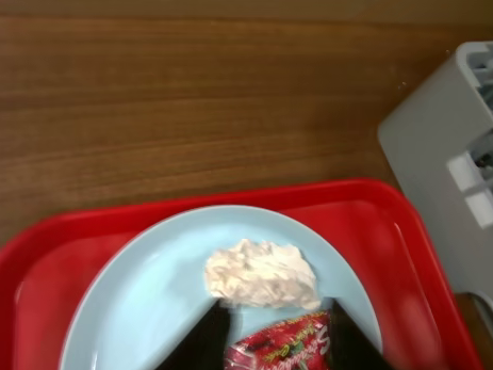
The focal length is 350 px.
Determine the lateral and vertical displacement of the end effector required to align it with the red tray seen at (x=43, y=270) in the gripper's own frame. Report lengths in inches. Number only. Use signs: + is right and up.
(-5.5, -2.3)
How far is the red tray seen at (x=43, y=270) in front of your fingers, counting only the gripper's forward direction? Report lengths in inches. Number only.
3.6
